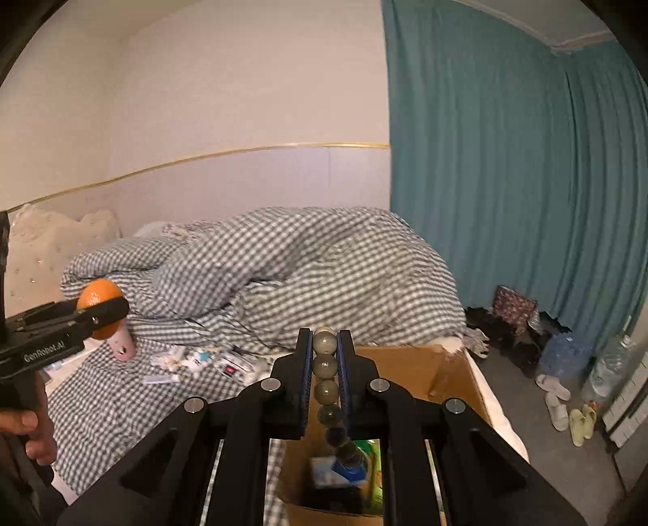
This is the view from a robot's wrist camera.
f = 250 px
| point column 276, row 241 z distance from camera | 0.568 m |
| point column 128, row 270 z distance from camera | 0.649 m |
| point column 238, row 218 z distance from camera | 0.593 m |
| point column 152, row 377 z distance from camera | 0.487 m |
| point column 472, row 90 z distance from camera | 1.043 m |
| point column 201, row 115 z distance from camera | 1.171 m |
